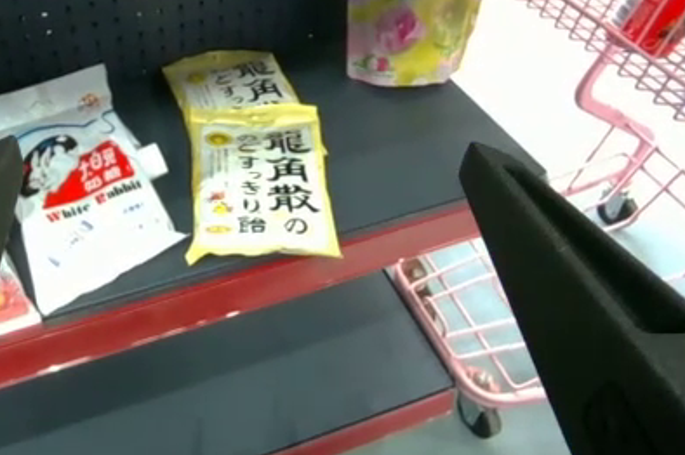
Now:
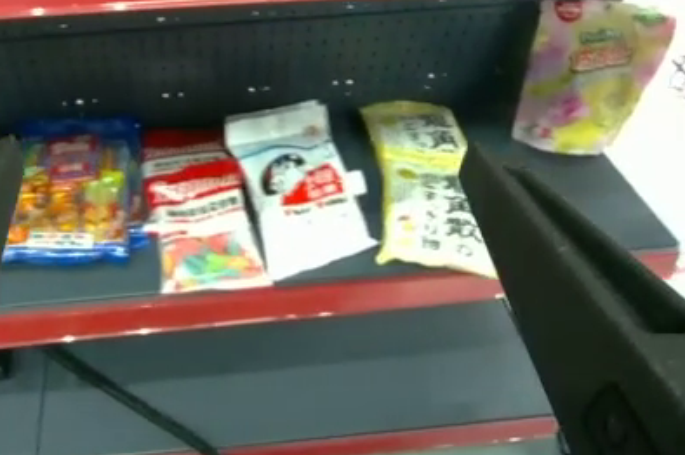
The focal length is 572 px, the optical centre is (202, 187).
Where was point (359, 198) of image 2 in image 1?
[156, 181]
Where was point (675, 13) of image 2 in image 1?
out of view
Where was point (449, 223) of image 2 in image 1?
[274, 193]
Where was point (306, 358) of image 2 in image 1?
[166, 382]
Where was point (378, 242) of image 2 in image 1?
[186, 235]
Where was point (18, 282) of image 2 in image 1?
out of view
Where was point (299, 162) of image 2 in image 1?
[70, 145]
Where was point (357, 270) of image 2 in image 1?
[162, 277]
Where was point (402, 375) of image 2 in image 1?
[280, 379]
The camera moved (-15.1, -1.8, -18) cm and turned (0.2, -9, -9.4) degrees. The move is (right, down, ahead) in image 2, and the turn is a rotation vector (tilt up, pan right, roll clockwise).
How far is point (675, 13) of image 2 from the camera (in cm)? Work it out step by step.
Same point in image 1: out of view, so can't triangulate
Estimated depth ~ 71.8 cm
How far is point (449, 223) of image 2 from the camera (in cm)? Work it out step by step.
Same point in image 1: (274, 193)
Lens distortion: small
With the camera's turn undone = (274, 193) rotated by (-0.2, 9, 9.4) degrees = (365, 215)
Shift in x = 365 - 449 = -84 px
Pixels from centre = 365 - 202 = 163 px
Depth = (focal length * move right - pixels from centre * move ahead) / shift = (572 * (-15.1) - 163 * (-18)) / (-84) = (-8637.2 - (-2934)) / (-84) = -5703.2 / (-84) = 67.9 cm
